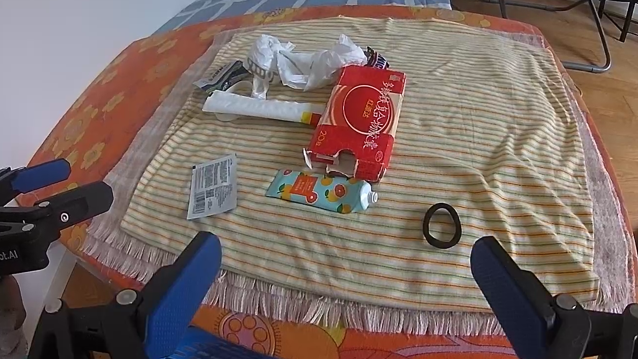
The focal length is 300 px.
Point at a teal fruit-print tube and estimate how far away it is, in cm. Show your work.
Location: (321, 191)
Opposite edges: (318, 208), (326, 175)
Span in the image = √((326 − 318)² + (208 − 175)²) = 34 px
Real span ≈ 3.3 cm
Distance from the camera = focal length × real span / span in the image = 300 × 3.3 / 34 = 29.1 cm
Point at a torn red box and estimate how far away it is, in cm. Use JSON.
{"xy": [358, 121], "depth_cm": 31.7}
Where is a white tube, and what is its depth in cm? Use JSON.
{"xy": [257, 105], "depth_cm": 35.9}
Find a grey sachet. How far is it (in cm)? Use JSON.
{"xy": [212, 185], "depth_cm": 31.0}
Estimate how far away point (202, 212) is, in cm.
28.6
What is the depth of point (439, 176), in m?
0.29
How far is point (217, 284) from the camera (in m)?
0.24
